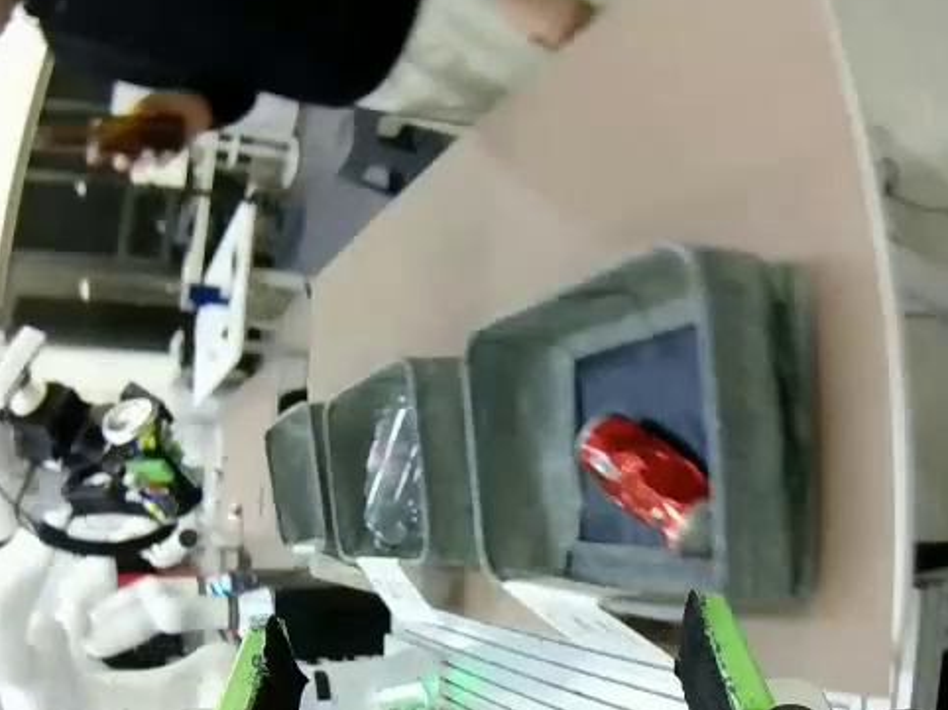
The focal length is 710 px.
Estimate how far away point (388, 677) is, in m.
1.19
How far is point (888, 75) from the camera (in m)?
1.06
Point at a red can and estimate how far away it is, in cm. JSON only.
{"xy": [640, 471], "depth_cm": 50.2}
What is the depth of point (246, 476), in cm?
244.3
